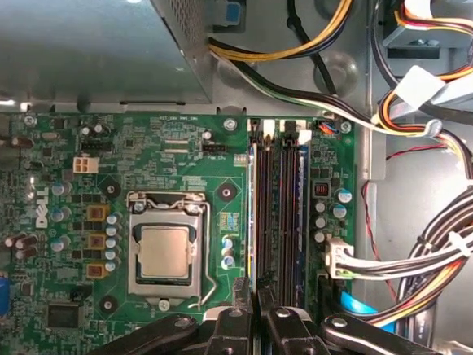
Query: Determine the physical width of the square metal processor at [163, 257].
Result: roughly 3.1 cm
Query: Estimate the distance from the camera to the motherboard at [132, 216].
Result: roughly 20.4 cm
Query: Estimate the camera's range to the square metal processor at [163, 257].
Result: roughly 20.1 cm
